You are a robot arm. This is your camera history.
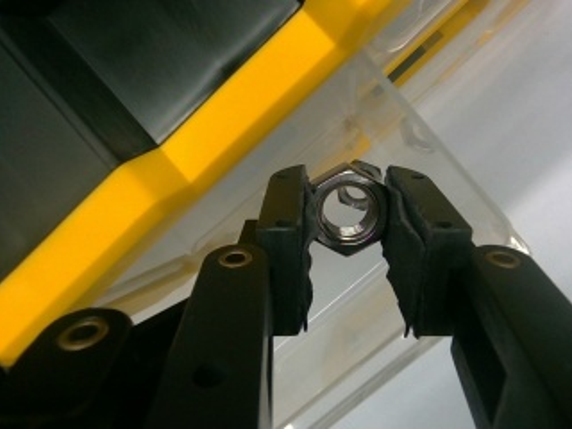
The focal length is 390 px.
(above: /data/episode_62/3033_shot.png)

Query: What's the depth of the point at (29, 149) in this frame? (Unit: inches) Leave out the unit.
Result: 4.0
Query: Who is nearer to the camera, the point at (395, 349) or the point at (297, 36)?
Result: point at (297, 36)
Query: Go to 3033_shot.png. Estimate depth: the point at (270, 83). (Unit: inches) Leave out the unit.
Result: 3.9
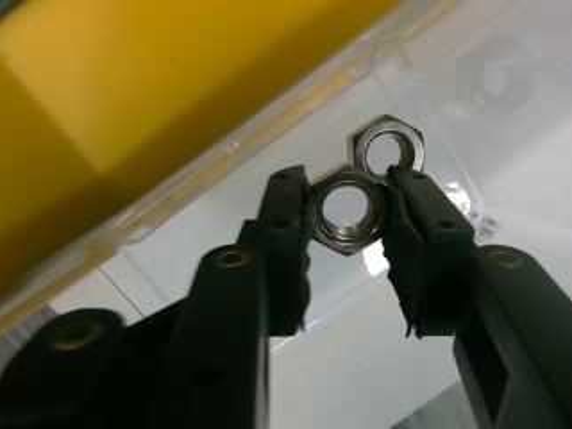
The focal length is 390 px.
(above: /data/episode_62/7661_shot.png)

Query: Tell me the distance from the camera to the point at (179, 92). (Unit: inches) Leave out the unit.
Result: 13.4
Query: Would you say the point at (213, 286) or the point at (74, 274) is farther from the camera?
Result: point at (74, 274)
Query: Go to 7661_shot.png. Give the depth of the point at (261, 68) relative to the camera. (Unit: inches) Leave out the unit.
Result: 13.2
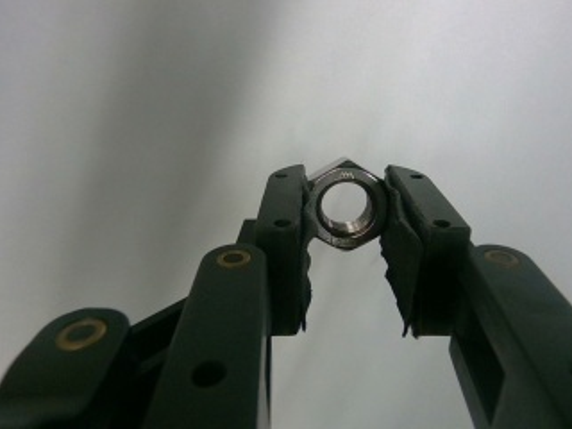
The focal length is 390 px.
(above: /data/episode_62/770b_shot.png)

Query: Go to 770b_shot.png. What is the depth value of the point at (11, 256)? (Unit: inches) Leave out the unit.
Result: 6.1
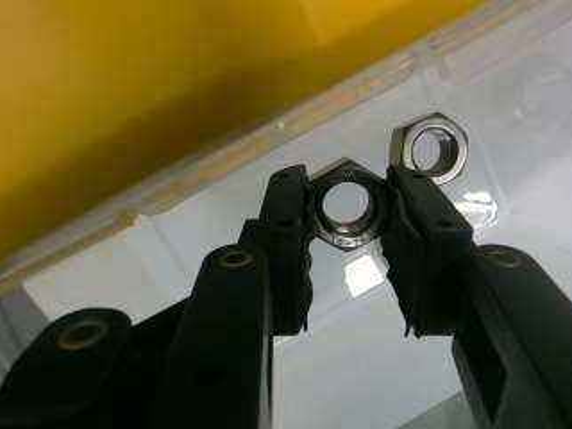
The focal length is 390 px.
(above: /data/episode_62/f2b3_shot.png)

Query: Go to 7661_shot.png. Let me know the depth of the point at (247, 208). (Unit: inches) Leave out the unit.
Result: 13.7
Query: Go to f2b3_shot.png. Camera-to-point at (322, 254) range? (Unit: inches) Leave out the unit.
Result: 14.0
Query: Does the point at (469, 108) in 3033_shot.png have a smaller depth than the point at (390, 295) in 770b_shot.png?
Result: no
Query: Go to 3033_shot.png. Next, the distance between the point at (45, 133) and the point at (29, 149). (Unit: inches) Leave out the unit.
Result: 0.2
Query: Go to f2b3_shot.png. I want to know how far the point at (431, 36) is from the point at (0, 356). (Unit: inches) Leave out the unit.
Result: 18.7
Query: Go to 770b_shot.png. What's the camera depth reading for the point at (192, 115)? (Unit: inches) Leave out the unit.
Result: 5.5
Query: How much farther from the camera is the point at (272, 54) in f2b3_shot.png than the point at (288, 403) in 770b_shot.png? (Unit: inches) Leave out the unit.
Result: 6.8
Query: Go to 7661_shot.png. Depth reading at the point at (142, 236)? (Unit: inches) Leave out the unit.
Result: 13.9
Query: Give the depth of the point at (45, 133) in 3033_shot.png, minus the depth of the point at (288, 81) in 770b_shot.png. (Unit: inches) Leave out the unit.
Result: -1.3
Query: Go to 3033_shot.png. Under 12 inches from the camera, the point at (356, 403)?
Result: no
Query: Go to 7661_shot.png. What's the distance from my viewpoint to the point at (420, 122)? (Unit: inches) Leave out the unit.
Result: 13.1
